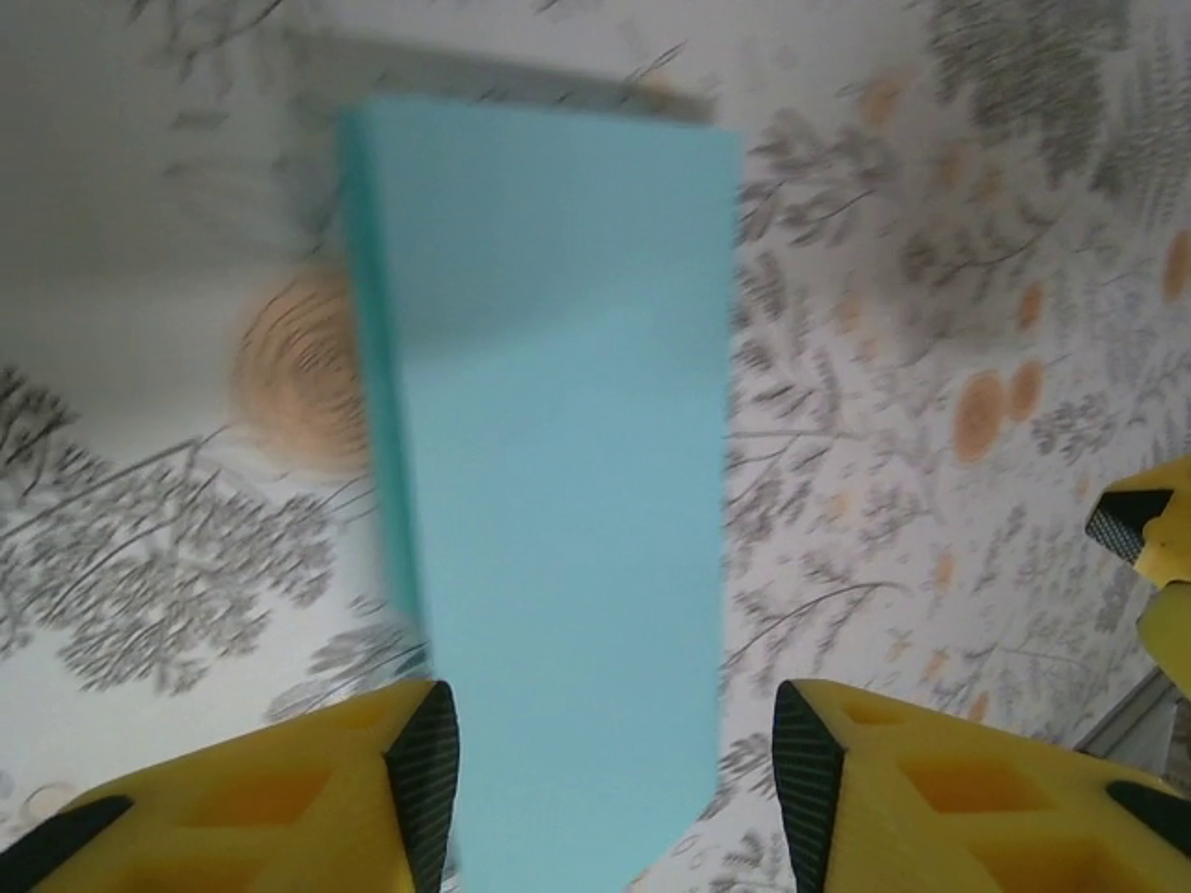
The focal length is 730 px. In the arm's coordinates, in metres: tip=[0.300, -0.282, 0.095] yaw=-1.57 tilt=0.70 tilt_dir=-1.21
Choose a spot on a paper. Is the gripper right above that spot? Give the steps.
Paper: pixel (561, 467)
Going straight down, the gripper lands at: (412, 568)
Offset right in the image ≈ 0.036 m
Offset up in the image ≈ 0.014 m
Image right, in the arm's axes = (cos(yaw), sin(yaw)) = (cos(-1.57), sin(-1.57)) = (0.001, -1.000)
Image up, in the arm's axes = (-sin(yaw), cos(yaw)) = (1.000, 0.001)
Move = offset right × image right + offset up × image up = 0.036 × (0.001, -1.000) + 0.014 × (1.000, 0.001) = (0.014, -0.036) m
New position = tip + move = (0.300, -0.282) + (0.014, -0.036) = (0.314, -0.318) m
Length of the move = √(0.014² + (-0.036)²) = 0.039 m
Lined up (within 0.02 m)? 0.039 ≥ 0.02, so no
